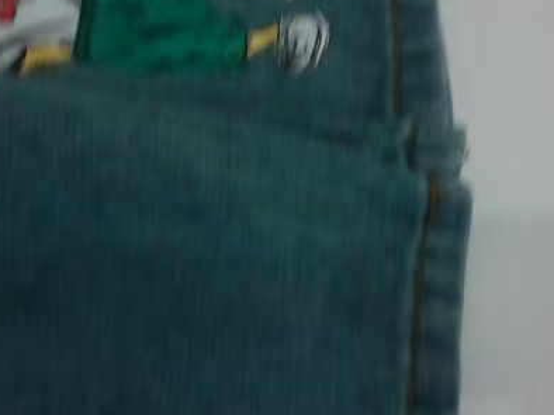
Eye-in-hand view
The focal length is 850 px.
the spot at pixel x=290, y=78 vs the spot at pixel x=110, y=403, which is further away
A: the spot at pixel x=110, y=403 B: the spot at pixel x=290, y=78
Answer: B
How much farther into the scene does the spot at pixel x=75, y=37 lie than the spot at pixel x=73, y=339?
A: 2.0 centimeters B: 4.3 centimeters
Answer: B
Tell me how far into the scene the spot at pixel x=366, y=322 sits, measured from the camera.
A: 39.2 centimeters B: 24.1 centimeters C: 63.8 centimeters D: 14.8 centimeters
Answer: B
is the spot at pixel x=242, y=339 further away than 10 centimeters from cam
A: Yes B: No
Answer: A
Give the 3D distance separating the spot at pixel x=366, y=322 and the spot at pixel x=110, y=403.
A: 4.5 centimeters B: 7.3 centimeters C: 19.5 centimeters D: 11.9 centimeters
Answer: B
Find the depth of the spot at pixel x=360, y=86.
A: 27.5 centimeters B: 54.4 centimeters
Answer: A
